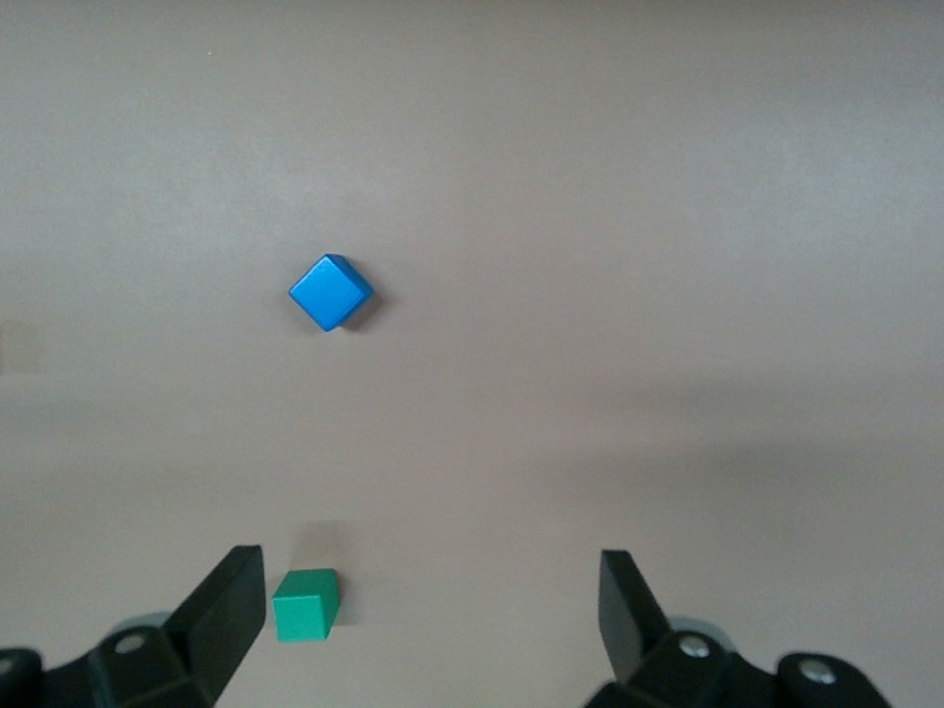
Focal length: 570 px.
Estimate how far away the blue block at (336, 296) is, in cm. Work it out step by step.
True size: about 5.2 cm
Edges: (309, 269), (352, 312)
Apparent size = sqrt((352 - 309)^2 + (312 - 269)^2) = 61 px
Distance from the camera = focal length * true size / apparent size = 570 * 5.2 / 61 = 48.6 cm
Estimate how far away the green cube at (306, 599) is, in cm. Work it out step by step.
True size: about 6.7 cm
Edges: (306, 570), (306, 640)
Apparent size = 640 - 570 = 70 px
Distance from the camera = focal length * true size / apparent size = 570 * 6.7 / 70 = 54.6 cm
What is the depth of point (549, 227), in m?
0.533
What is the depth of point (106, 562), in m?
0.598
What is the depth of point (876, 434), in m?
0.565
